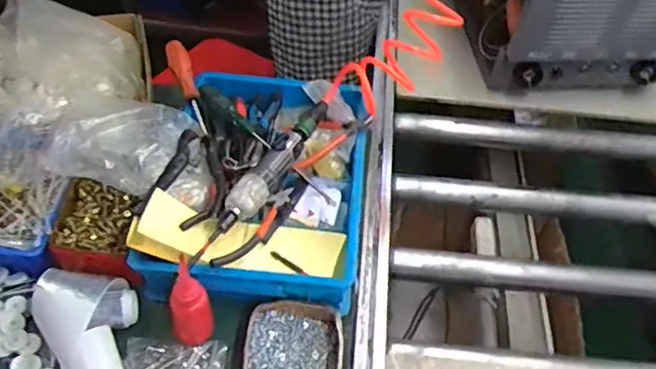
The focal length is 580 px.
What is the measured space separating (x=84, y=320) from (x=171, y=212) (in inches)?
6.22

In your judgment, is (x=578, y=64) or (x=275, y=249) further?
(x=578, y=64)

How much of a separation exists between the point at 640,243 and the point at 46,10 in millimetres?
1230

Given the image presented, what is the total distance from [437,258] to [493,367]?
0.175 metres

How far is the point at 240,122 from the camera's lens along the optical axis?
0.835 metres

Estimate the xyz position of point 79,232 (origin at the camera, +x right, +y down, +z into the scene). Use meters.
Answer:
(-0.322, 0.063, 0.748)

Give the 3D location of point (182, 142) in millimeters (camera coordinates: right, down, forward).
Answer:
(-204, -59, 806)

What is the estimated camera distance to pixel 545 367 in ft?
2.458

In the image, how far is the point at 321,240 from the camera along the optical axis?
0.736 meters

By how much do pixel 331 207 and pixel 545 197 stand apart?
1.222 ft

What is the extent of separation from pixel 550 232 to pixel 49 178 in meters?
0.991

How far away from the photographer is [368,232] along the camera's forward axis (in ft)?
2.787

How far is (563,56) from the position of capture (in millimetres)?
983

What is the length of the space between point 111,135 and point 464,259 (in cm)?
52.6

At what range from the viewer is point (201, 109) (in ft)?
2.873

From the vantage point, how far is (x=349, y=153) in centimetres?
85.1

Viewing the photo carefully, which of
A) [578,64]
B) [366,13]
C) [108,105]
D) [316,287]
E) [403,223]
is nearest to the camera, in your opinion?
[316,287]

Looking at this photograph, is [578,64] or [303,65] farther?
[303,65]

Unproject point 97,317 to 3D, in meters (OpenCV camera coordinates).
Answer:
(-0.275, 0.159, 0.688)

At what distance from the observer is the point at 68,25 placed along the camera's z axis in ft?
2.794

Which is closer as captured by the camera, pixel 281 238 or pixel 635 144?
pixel 281 238

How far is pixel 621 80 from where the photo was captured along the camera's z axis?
1047 millimetres

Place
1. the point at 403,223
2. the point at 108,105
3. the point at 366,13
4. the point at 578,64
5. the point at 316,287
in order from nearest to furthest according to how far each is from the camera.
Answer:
the point at 316,287
the point at 108,105
the point at 578,64
the point at 366,13
the point at 403,223
